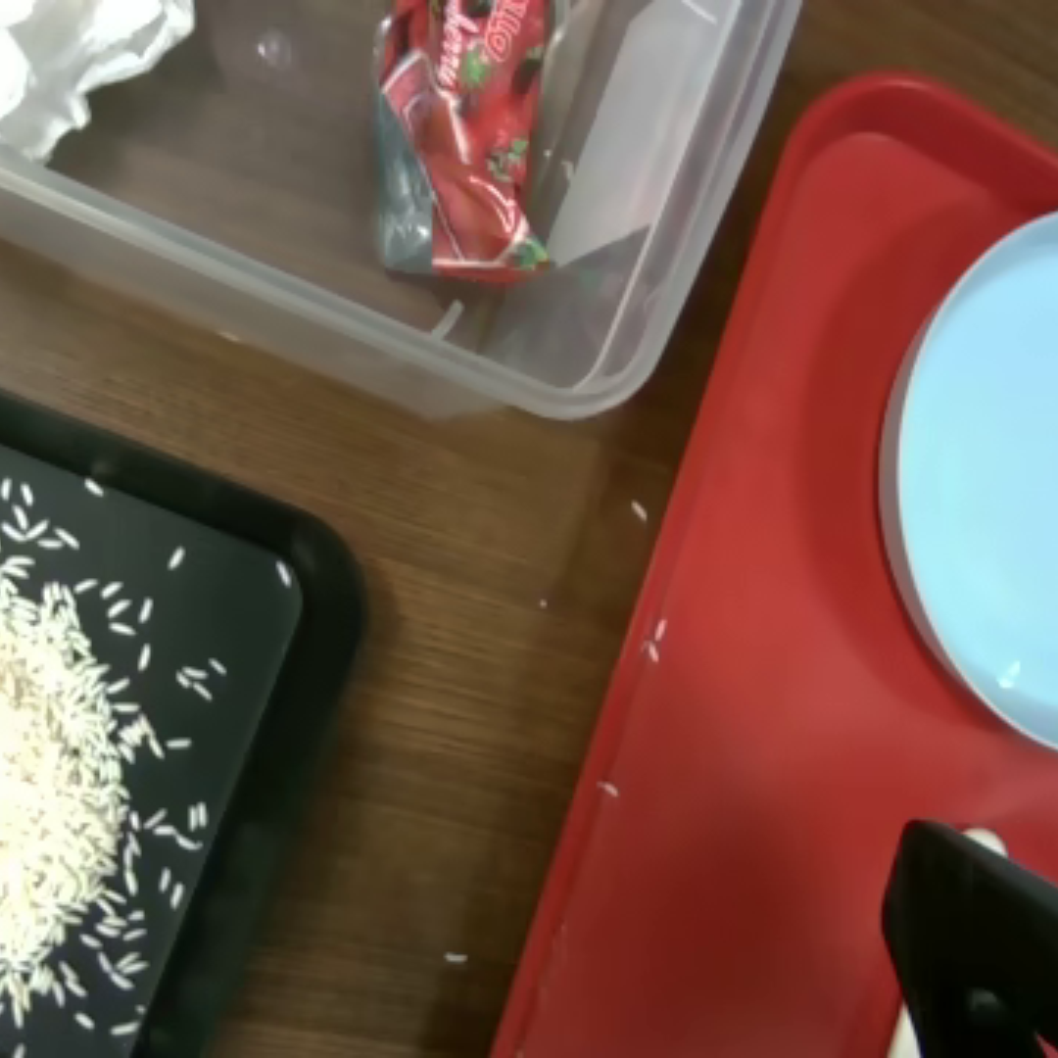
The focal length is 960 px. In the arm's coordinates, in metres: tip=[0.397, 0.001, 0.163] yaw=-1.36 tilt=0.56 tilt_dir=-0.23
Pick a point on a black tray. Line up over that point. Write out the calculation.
Black tray: pixel (292, 618)
Going straight down, the gripper lands at: (268, 680)
Gap right in the picture ≈ 0.006 m
Gap up in the picture ≈ 0.016 m
Picture right, in the arm's axes = (cos(yaw), sin(yaw)) = (cos(-1.36), sin(-1.36)) = (0.209, -0.978)
Picture up, in the arm's axes = (-sin(yaw), cos(yaw)) = (0.978, 0.209)
Move = gap right · picture right + gap up · picture up = 0.006 · (0.209, -0.978) + 0.016 · (0.978, 0.209) = (0.017, -0.003) m
New position = tip + move = (0.397, 0.001) + (0.017, -0.003) = (0.414, -0.002) m
Length of the move = √(0.017² + (-0.003)²) = 0.017 m
Already lined up (within 0.02 m)? 0.017 < 0.02, so yes
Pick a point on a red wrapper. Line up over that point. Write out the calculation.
Red wrapper: pixel (462, 45)
Going straight down, the gripper lands at: (268, 680)
Gap right in the picture ≈ 0.044 m
Gap up in the picture ≈ 0.167 m
Picture right, in the arm's axes = (cos(yaw), sin(yaw)) = (cos(-1.36), sin(-1.36)) = (0.209, -0.978)
Picture up, in the arm's axes = (-sin(yaw), cos(yaw)) = (0.978, 0.209)
Move = gap right · picture right + gap up · picture up = 0.044 · (0.209, -0.978) + 0.167 · (0.978, 0.209) = (0.173, -0.008) m
New position = tip + move = (0.397, 0.001) + (0.173, -0.008) = (0.570, -0.007) m
Length of the move = √(0.173² + (-0.008)²) = 0.173 m
Already lined up (within 0.02 m)? 0.173 ≥ 0.02, so no
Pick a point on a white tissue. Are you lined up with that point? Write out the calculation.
White tissue: pixel (16, 57)
Going straight down, the gripper lands at: (268, 680)
Gap right in the picture ≈ -0.062 m
Gap up in the picture ≈ 0.143 m
Picture right, in the arm's axes = (cos(yaw), sin(yaw)) = (cos(-1.36), sin(-1.36)) = (0.209, -0.978)
Picture up, in the arm's axes = (-sin(yaw), cos(yaw)) = (0.978, 0.209)
Move = gap right · picture right + gap up · picture up = -0.062 · (0.209, -0.978) + 0.143 · (0.978, 0.209) = (0.127, 0.091) m
New position = tip + move = (0.397, 0.001) + (0.127, 0.091) = (0.524, 0.092) m
Length of the move = √(0.127² + 0.091²) = 0.156 m
Lined up (within 0.02 m)? 0.156 ≥ 0.02, so no
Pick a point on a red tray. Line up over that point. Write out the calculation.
Red tray: pixel (794, 736)
Going straight down, the gripper lands at: (268, 680)
Gap right in the picture ≈ 0.166 m
Gap up in the picture ≈ -0.021 m
Picture right, in the arm's axes = (cos(yaw), sin(yaw)) = (cos(-1.36), sin(-1.36)) = (0.209, -0.978)
Picture up, in the arm's axes = (-sin(yaw), cos(yaw)) = (0.978, 0.209)
Move = gap right · picture right + gap up · picture up = 0.166 · (0.209, -0.978) + (-0.021) · (0.978, 0.209) = (0.014, -0.167) m
New position = tip + move = (0.397, 0.001) + (0.014, -0.167) = (0.411, -0.166) m
Length of the move = √(0.014² + (-0.167)²) = 0.168 m
Already lined up (within 0.02 m)? 0.168 ≥ 0.02, so no
